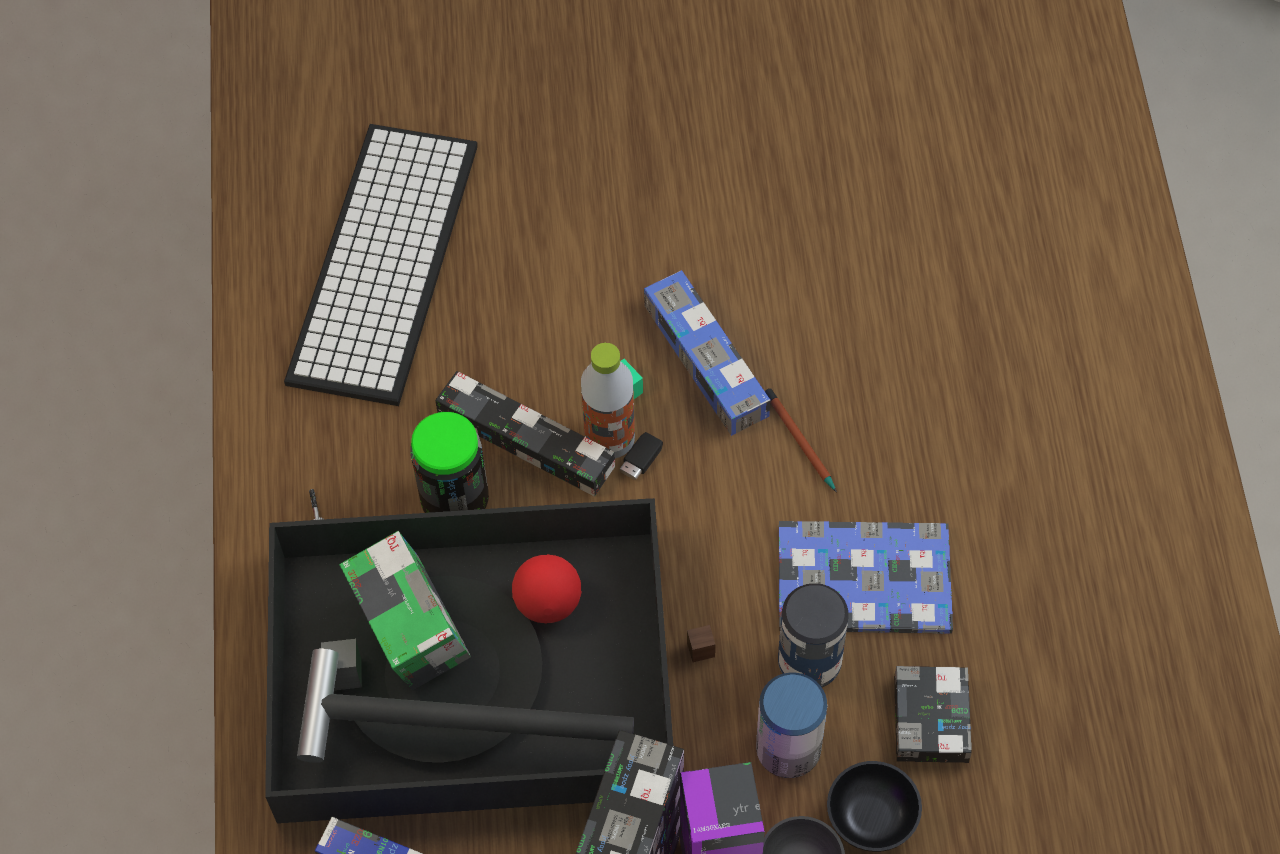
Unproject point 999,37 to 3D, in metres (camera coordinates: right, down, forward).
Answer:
(0.432, -0.468, 2.835)

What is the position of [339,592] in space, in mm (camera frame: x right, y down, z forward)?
(-316, 174, 2485)

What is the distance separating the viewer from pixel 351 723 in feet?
7.914

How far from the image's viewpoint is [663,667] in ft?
7.739

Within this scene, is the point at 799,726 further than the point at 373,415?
No

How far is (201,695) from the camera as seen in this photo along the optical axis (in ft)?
11.018

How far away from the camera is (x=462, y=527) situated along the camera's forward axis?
2.470 m

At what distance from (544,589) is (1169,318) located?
78.1 centimetres

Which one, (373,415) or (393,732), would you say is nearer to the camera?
(393,732)

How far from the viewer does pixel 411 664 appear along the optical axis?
2360mm

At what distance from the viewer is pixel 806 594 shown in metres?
2.344

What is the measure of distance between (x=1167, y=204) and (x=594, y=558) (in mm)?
793

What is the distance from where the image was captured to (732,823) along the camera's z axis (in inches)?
84.78

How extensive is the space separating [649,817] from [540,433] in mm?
538

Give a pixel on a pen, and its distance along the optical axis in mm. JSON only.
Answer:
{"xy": [800, 438], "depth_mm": 2559}

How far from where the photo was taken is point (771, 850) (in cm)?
232.8

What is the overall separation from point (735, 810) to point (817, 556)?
0.404 m

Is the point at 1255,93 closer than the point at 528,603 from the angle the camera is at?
No

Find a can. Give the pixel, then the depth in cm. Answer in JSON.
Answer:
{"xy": [791, 725], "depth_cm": 227.6}
